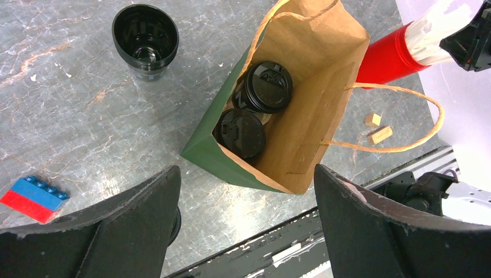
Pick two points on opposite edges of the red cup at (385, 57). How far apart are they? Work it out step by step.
Actual size ≈ 9.8 cm
Edge pixels: (378, 40), (394, 79)
Size in pixels = √((394 − 378)² + (79 − 40)²) = 42 px
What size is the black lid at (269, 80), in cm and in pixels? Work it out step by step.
Actual size ≈ 8.5 cm
Edge pixels: (269, 61), (269, 113)
Size in pixels = 113 − 61 = 52 px
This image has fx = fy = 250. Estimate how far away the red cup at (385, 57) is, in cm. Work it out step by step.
Depth = focal length × actual size ÷ size in pixels = 250 × 9.8 ÷ 42 = 58.3 cm
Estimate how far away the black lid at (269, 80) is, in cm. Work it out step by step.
Depth = focal length × actual size ÷ size in pixels = 250 × 8.5 ÷ 52 = 40.9 cm
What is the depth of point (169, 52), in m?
0.414
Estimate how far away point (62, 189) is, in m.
0.393
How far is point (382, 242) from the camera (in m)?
0.072
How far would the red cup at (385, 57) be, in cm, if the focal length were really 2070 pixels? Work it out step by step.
Depth = focal length × actual size ÷ size in pixels = 2070 × 9.8 ÷ 42 = 483.0 cm
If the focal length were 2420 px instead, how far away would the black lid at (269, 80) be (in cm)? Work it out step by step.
Depth = focal length × actual size ÷ size in pixels = 2420 × 8.5 ÷ 52 = 395.6 cm
